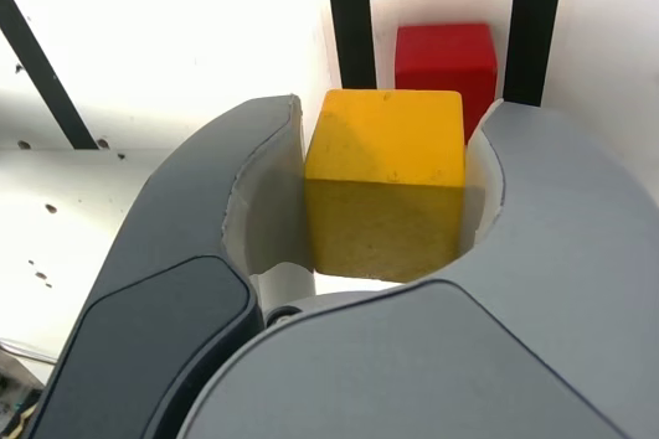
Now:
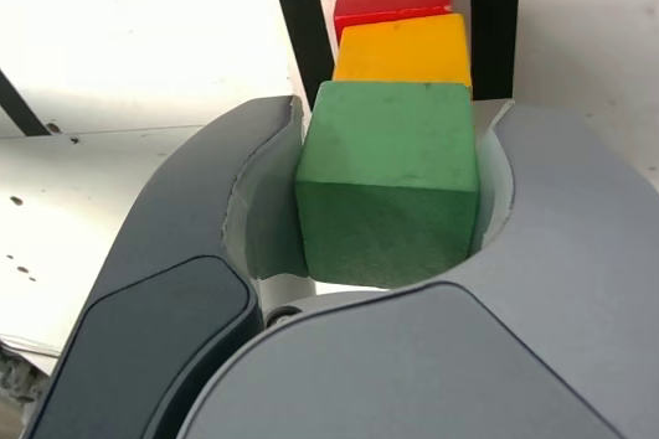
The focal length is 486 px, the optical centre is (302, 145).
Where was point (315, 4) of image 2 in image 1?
[369, 54]
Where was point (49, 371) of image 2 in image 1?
[44, 375]
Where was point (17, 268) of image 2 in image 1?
[36, 274]
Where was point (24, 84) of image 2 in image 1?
[83, 103]
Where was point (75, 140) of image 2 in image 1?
[121, 156]
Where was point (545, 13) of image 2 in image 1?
[569, 75]
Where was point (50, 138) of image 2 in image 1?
[97, 152]
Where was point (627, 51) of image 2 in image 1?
[637, 113]
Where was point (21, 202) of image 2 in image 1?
[55, 210]
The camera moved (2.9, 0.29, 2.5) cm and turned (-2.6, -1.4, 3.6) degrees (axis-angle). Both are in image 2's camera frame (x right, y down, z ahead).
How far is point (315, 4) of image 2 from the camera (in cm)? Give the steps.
In image 1: (369, 54)
Lens distortion: small
With the camera's turn undone = (369, 54) rotated by (2.6, 1.4, -3.6) degrees = (375, 26)
Parallax in x = 375 - 315 = 60 px
Pixels from centre = 375 - 302 = 73 px
Depth = (focal length * move right - pixels from centre * move ahead) / parallax = (486 * 2.9 - 73 * 2.5) / 60 = (1409.4 - 182.5) / 60 = 1226.9 / 60 = 20.4 cm
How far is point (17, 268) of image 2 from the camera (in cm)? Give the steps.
In image 1: (36, 274)
Lens distortion: small
With the camera's turn undone = (36, 274) rotated by (2.6, 1.4, -3.6) degrees = (62, 265)
Parallax in x = 62 - 17 = 45 px
Pixels from centre = 62 - 302 = -240 px
Depth = (focal length * move right - pixels from centre * move ahead) / parallax = (486 * 2.9 - (-240) * 2.5) / 45 = (1409.4 - (-600)) / 45 = 2009.4 / 45 = 44.7 cm
